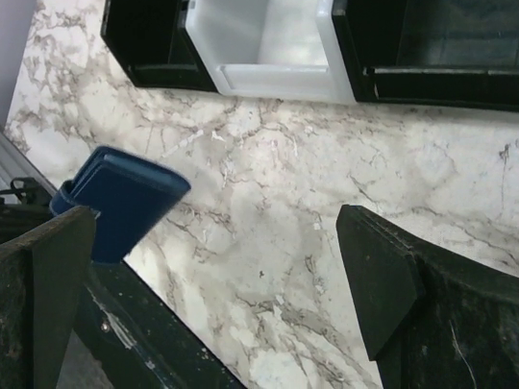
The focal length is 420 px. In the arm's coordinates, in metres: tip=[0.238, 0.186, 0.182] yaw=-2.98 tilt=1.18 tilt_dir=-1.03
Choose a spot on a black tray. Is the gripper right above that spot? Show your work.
Black tray: at (474, 24)
Going straight down, the gripper lands at: (392, 218)
Error right in the image ≈ 0.060 m
Error up in the image ≈ 0.116 m
Image right, in the arm's axes = (cos(yaw), sin(yaw)) = (cos(-2.98), sin(-2.98)) = (-0.987, -0.161)
Image up, in the arm's axes = (-sin(yaw), cos(yaw)) = (0.161, -0.987)
Move = error right × image right + error up × image up = 0.060 × (-0.987, -0.161) + 0.116 × (0.161, -0.987) = (-0.041, -0.124) m
New position = tip + move = (0.238, 0.186) + (-0.041, -0.124) = (0.197, 0.062) m
Length of the move = √((-0.041)² + (-0.124)²) = 0.131 m
Lined up (within 0.02 m)? 0.131 ≥ 0.02, so no
